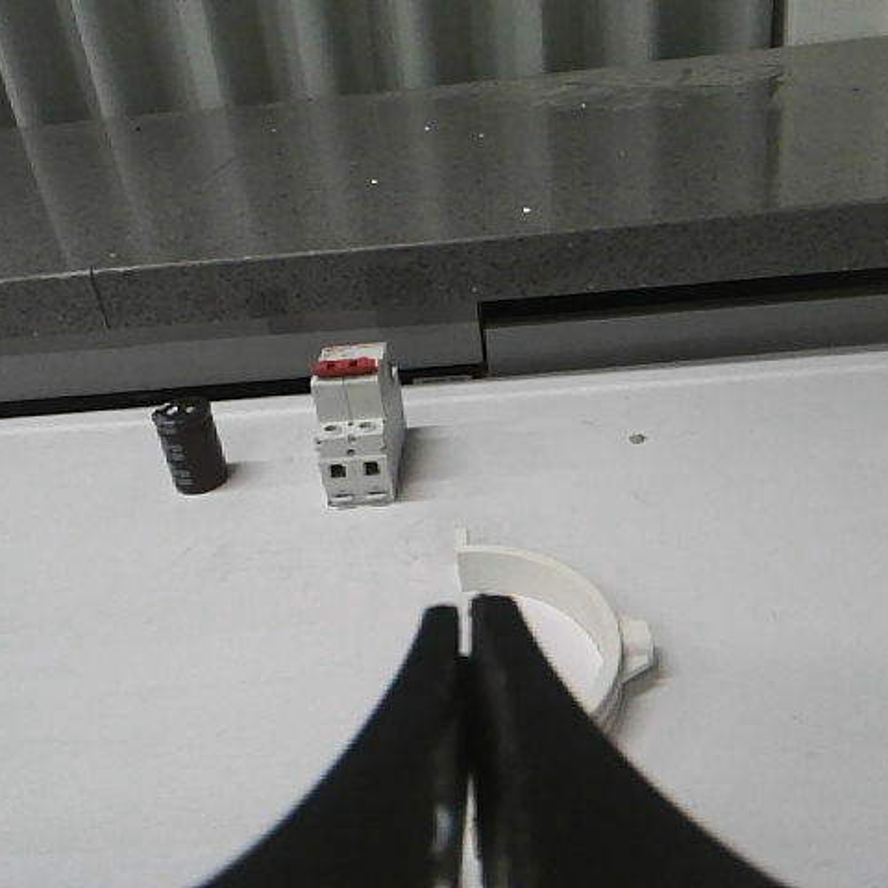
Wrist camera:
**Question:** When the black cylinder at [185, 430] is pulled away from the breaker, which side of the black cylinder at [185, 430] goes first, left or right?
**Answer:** left

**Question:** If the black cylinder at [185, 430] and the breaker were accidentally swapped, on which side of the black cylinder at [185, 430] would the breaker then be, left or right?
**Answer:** left

